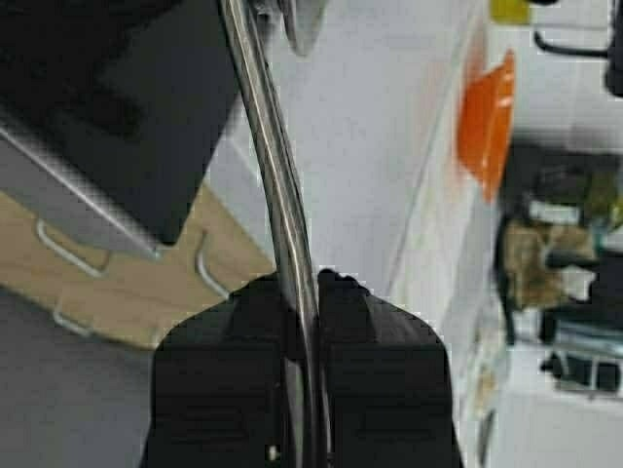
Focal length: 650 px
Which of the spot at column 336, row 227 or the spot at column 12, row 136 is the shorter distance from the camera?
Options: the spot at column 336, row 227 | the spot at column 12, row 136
the spot at column 12, row 136
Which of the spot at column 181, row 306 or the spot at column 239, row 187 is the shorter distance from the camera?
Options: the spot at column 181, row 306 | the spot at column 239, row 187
the spot at column 239, row 187
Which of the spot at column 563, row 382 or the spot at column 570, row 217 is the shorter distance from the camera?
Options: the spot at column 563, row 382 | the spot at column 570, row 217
the spot at column 570, row 217
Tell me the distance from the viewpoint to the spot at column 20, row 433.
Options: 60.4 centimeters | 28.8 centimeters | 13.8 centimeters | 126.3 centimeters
126.3 centimeters
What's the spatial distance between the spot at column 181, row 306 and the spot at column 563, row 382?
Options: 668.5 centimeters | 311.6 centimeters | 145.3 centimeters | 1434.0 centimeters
145.3 centimeters
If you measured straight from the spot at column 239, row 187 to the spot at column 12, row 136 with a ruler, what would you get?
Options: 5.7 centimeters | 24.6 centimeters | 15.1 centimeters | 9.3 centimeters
15.1 centimeters
